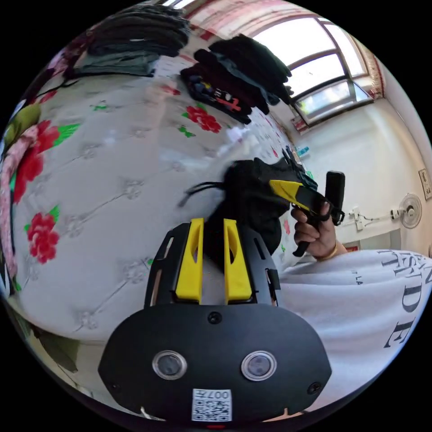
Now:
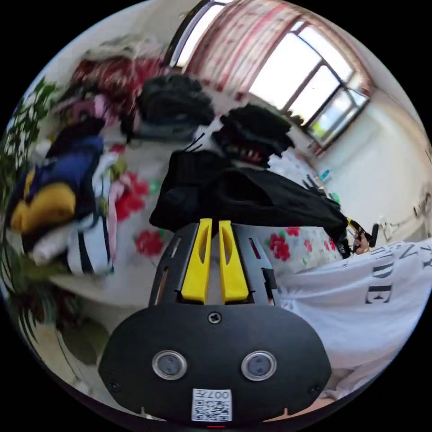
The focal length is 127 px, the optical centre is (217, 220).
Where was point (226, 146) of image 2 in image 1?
[195, 84]
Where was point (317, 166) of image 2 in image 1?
[296, 141]
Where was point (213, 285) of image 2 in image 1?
hidden
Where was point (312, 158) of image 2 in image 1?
[292, 132]
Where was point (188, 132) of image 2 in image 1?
[144, 61]
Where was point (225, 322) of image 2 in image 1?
on the gripper
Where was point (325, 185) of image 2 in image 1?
[302, 161]
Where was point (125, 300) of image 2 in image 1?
out of view
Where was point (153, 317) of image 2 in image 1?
on the gripper
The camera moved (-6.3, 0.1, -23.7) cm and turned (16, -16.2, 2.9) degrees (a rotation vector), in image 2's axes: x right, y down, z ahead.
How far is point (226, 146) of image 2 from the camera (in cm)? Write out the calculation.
Same point in image 1: (195, 84)
Lens distortion: too large to triangulate
Estimated depth ~ 80.0 cm
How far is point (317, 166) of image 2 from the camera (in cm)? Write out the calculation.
Same point in image 1: (296, 141)
Lens distortion: too large to triangulate
Estimated depth ~ 221.3 cm
